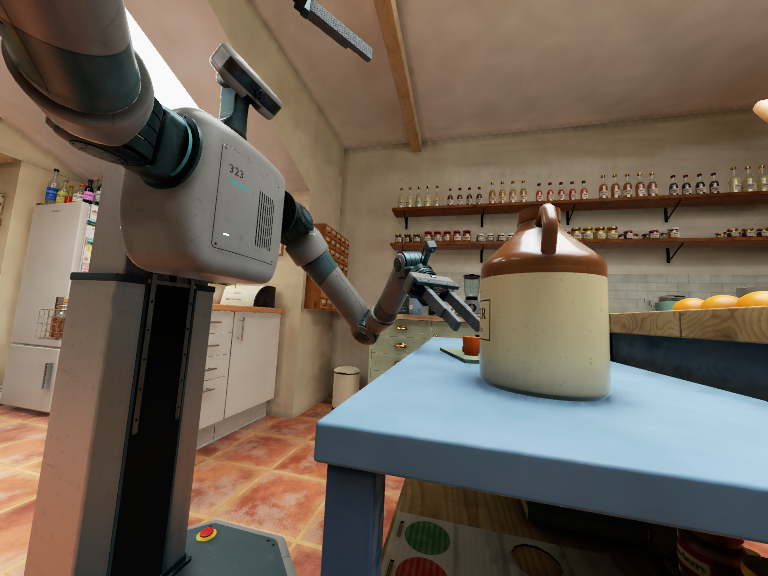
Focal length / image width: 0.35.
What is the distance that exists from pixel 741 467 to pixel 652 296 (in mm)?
3142

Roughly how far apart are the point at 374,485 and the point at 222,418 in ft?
7.062

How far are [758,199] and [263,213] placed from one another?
12.090 ft

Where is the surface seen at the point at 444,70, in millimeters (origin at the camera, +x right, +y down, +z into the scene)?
(469, -1685, 2245)

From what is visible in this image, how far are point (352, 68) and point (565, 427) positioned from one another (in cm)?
277.0

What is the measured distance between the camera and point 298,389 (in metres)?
2.494

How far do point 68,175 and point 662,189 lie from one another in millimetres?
5496

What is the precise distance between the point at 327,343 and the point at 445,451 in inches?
116.93

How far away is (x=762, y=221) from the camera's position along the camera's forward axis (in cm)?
237.3

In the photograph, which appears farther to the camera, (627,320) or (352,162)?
(352,162)

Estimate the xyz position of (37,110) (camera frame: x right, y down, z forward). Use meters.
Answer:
(-2.699, -1.383, 2.257)

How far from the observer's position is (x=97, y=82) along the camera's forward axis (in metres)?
0.284

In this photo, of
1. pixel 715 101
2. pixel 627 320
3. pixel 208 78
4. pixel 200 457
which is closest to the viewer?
pixel 627 320

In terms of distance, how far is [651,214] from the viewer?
2.565 metres

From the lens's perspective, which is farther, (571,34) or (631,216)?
(631,216)

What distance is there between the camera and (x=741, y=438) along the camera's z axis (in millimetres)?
209

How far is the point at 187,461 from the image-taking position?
0.705 m

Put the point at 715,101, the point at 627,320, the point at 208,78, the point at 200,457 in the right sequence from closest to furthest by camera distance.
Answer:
the point at 627,320
the point at 200,457
the point at 208,78
the point at 715,101

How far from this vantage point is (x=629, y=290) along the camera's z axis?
2538 mm

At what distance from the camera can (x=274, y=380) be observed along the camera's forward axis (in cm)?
246.6

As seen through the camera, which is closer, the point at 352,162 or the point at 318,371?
the point at 318,371

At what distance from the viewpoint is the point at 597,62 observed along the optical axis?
2.115 meters

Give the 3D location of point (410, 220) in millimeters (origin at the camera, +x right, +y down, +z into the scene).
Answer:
(282, -719, 3085)
